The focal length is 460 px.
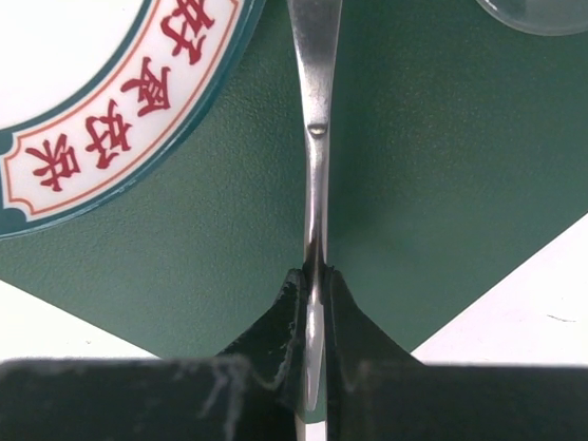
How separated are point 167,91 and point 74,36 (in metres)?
0.030

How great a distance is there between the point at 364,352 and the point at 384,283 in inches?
3.88

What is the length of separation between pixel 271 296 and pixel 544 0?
135mm

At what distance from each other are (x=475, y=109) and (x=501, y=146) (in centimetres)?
1.7

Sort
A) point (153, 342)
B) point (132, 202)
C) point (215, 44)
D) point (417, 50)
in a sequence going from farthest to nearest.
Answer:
point (153, 342), point (132, 202), point (417, 50), point (215, 44)

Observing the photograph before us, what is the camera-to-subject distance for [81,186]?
0.407ft

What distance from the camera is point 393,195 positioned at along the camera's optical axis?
0.158 meters

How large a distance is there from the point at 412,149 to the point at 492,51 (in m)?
0.037

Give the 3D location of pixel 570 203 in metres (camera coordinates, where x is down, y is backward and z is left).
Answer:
(-0.006, -0.157, -0.099)

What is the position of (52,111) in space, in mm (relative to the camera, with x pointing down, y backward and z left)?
(-29, -127, 65)

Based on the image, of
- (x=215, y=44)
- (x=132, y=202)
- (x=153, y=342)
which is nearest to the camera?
(x=215, y=44)

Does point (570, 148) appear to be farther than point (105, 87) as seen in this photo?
Yes

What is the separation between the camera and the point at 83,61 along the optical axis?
0.401ft

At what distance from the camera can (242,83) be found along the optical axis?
140 millimetres

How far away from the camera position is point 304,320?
0.327 ft

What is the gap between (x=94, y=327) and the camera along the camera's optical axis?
0.194m

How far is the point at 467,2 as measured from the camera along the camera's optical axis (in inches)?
4.95

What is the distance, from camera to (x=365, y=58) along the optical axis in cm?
13.5

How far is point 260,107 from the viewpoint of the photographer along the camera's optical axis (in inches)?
5.65

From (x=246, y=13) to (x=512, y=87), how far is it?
0.285ft

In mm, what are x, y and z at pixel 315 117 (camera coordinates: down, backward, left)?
(-24, -107, -5)

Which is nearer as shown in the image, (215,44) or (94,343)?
(215,44)

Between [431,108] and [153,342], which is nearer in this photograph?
[431,108]
